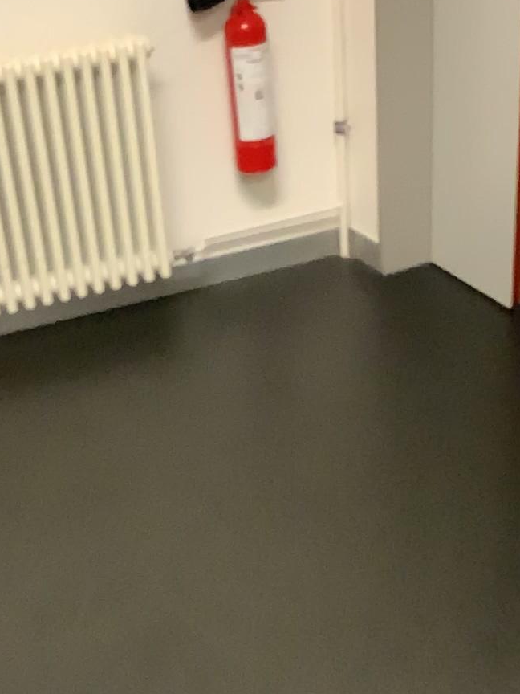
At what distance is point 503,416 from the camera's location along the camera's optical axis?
9.18 feet

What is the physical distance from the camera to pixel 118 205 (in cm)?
326

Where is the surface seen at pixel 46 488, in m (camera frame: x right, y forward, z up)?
(-0.44, 2.66, -0.29)

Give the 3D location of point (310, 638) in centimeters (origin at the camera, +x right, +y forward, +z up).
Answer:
(9, 218, -50)

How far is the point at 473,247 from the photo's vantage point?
3.36 metres

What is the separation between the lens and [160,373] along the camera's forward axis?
3112mm

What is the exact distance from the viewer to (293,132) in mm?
3591

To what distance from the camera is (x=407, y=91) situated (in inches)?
135

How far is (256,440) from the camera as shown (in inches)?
110

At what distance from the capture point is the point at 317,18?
3.48 meters

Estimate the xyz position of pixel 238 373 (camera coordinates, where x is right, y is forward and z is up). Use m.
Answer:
(-0.05, 3.08, -0.07)

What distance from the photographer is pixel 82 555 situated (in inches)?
96.3

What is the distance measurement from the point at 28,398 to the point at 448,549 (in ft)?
3.76
